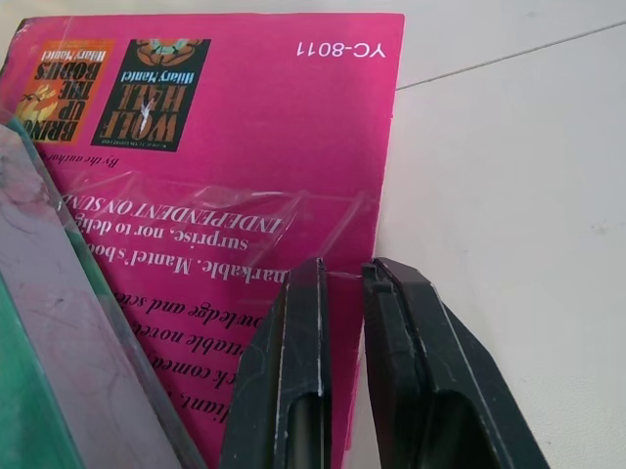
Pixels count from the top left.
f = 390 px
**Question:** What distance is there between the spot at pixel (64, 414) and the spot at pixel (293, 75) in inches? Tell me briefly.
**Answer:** Straight line: 4.6 inches.

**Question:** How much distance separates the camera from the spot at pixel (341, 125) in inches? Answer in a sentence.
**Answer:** It's about 4.8 inches away.

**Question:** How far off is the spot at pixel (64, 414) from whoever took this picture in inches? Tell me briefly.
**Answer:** Looks like 3.4 inches.

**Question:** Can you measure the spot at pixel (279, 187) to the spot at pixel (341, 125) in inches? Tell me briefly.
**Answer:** Roughly 1.1 inches in a straight line.

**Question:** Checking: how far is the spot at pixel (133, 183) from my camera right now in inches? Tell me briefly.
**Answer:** About 5.0 inches.

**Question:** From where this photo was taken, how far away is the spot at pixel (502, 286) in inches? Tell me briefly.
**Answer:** Somewhere near 5.0 inches.

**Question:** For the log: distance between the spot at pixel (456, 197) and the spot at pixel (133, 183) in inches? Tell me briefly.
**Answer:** Around 4.4 inches, point to point.

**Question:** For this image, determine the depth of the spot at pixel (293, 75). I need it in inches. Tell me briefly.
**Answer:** About 5.1 inches.

